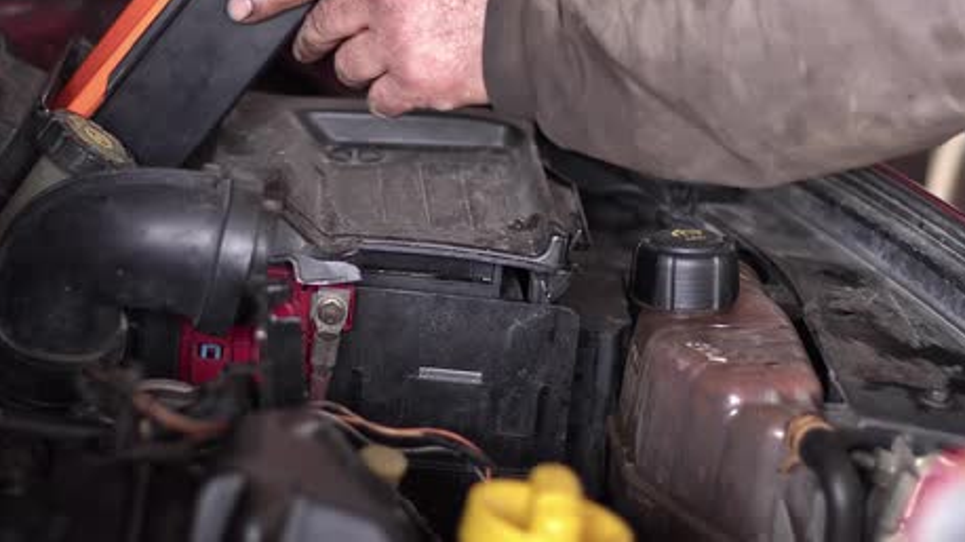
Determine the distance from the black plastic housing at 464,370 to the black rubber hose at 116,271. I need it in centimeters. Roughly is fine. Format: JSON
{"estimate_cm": 23}
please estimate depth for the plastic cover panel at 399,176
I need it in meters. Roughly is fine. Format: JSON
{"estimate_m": 1.23}
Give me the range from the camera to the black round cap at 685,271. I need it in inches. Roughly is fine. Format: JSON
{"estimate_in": 45}
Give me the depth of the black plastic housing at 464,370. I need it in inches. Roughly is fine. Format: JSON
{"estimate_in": 45}
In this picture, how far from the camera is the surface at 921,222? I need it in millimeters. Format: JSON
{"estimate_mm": 1290}
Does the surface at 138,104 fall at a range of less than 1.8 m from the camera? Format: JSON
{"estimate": true}
